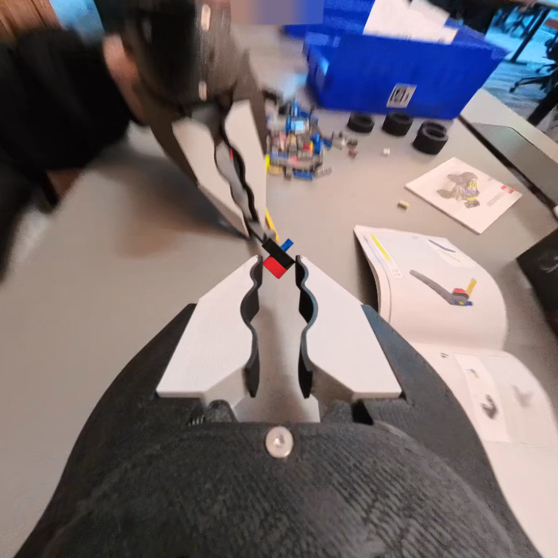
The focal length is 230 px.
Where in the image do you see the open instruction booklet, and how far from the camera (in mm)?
[438, 286], 189 mm

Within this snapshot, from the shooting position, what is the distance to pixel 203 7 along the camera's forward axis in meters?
0.159

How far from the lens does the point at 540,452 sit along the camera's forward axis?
145 mm

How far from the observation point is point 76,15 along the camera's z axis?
1696mm

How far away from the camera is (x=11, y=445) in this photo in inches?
5.07

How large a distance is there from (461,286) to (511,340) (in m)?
0.064

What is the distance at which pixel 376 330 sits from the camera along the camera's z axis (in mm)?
82

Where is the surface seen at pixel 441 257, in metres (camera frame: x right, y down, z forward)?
(0.152, -0.020, 0.219)

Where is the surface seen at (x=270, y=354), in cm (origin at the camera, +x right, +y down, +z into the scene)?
(-0.6, 5.5, 17.0)

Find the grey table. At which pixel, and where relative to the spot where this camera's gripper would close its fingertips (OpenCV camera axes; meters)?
[121, 286], offset (-0.127, 0.021, 0.035)

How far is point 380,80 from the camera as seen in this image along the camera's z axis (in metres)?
0.385

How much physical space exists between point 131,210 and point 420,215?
320mm

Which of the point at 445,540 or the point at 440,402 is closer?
the point at 445,540

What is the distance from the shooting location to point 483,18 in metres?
2.277

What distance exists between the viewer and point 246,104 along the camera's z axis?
0.187 m

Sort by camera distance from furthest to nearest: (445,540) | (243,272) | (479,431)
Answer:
1. (479,431)
2. (243,272)
3. (445,540)

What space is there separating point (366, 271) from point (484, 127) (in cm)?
48.6

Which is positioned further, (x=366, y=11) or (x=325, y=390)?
(x=366, y=11)

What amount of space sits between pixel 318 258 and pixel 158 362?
0.586 ft
